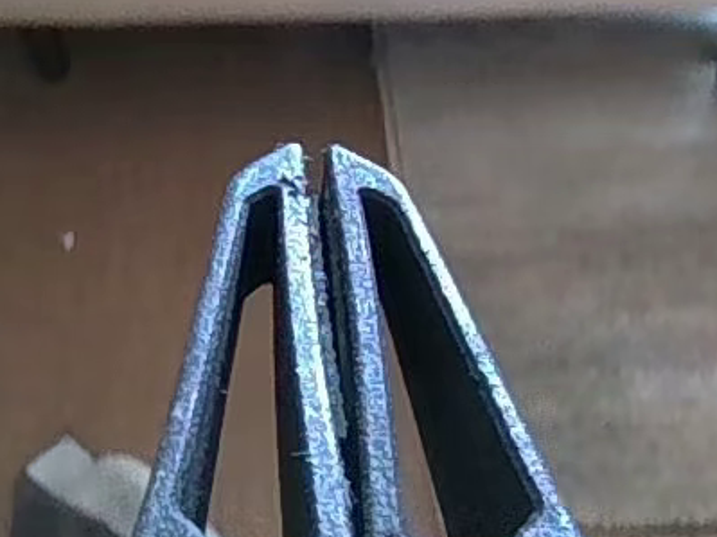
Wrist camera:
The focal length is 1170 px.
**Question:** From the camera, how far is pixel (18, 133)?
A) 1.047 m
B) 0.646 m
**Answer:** A

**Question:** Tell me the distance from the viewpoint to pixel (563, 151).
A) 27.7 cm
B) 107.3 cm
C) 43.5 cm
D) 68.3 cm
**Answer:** B

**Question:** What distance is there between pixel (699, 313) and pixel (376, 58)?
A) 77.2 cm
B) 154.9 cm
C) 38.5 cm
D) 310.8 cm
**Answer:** C

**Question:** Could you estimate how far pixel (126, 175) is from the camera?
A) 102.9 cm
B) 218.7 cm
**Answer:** A

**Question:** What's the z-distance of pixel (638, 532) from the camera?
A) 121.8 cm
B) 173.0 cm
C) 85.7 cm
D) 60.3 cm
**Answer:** C

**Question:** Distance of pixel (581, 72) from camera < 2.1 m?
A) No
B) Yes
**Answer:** B

